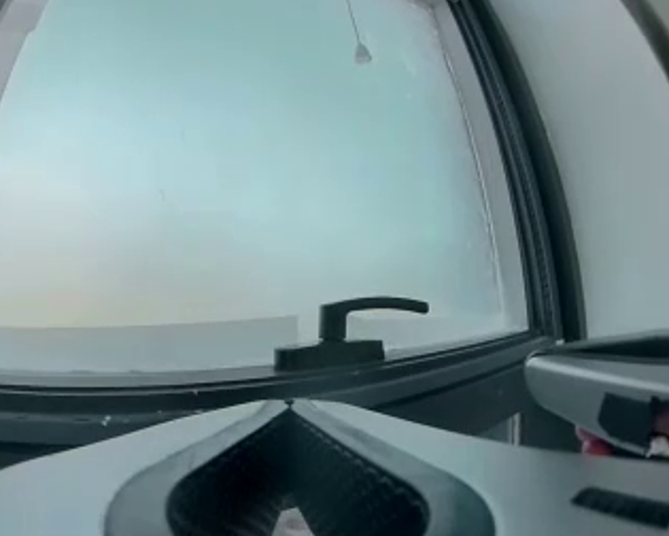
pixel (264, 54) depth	36.1 cm
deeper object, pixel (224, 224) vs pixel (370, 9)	pixel (370, 9)
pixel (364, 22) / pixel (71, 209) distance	56.4 cm
